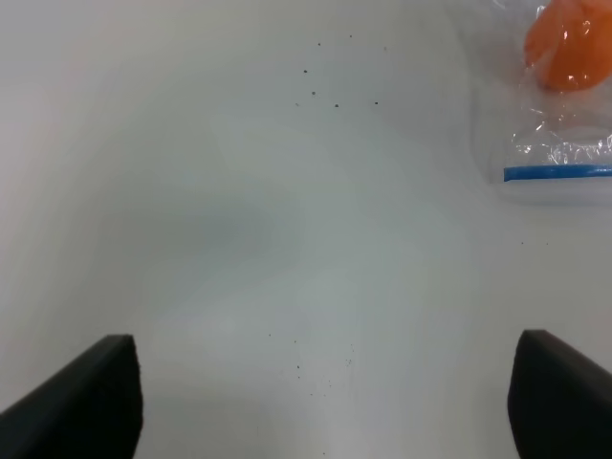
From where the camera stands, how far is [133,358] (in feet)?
0.395

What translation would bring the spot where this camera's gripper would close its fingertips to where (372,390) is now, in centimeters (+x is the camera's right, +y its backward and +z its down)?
(3.4, -23.7, 6.8)

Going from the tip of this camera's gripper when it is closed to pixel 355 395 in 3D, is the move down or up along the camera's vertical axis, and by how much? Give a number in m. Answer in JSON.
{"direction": "down", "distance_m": 0.070}

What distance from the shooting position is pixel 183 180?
45.0cm

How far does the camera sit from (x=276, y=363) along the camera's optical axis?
369 millimetres

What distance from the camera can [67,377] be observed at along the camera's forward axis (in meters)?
0.103

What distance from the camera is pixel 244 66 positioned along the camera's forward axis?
51.2 cm

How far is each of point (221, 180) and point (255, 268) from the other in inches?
3.31

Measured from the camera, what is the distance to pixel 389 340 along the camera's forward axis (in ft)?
1.243

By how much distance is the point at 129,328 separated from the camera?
1.249 feet

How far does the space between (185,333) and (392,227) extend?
0.548 feet

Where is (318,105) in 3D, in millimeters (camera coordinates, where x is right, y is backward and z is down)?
(6, -492, -108)

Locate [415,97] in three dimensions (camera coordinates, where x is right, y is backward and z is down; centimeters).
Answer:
(9.0, -50.1, -11.7)

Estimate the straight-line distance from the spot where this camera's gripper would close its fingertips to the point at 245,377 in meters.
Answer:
0.252

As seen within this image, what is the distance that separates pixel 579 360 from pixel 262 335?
0.957 feet

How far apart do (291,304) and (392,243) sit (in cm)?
8.9

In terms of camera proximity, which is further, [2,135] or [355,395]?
[2,135]

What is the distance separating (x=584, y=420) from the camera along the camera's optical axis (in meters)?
0.094

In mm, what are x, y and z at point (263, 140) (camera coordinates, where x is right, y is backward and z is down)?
(-39, -472, -76)

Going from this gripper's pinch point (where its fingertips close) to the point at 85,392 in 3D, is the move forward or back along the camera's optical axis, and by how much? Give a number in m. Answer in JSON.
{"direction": "back", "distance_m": 0.026}

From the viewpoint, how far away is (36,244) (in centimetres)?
41.7

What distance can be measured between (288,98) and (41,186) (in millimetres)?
208

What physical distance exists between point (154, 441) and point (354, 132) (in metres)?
0.277

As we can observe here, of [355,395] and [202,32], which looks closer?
[355,395]

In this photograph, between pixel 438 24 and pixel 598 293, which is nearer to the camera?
pixel 598 293
